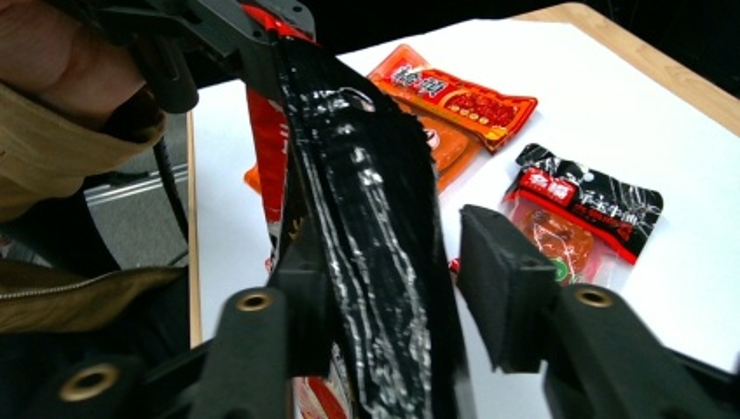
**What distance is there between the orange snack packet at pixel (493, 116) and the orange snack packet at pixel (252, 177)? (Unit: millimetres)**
251

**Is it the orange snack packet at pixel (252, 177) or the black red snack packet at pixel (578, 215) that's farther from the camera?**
orange snack packet

